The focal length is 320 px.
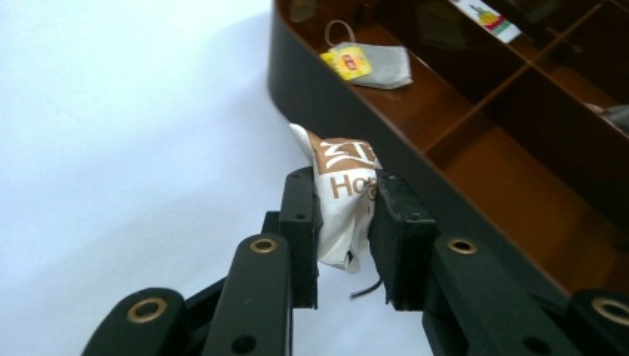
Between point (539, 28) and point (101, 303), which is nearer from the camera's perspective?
point (101, 303)

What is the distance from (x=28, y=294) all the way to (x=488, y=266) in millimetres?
182

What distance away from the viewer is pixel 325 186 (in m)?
0.096

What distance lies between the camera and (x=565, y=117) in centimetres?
19.9

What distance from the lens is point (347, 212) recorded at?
0.093 meters

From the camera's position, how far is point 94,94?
0.193 meters

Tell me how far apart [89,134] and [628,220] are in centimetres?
33.2

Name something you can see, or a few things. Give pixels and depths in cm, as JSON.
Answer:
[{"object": "yellow tag", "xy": [365, 66], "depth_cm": 22.7}, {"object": "crumpled white-and-brown sachet", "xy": [341, 199], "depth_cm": 9.3}]

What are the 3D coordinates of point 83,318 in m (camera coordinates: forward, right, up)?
(0.141, -0.101, -0.062)

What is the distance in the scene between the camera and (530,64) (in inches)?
7.74

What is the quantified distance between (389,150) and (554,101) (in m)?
0.131

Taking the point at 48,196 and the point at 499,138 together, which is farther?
the point at 499,138

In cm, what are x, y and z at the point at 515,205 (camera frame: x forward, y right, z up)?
(20.6, 13.1, -1.8)

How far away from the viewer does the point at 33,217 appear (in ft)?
0.511

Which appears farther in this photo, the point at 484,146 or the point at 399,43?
the point at 399,43

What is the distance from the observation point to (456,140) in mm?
217

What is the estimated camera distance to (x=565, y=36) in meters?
0.231

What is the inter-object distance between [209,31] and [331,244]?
0.204 meters
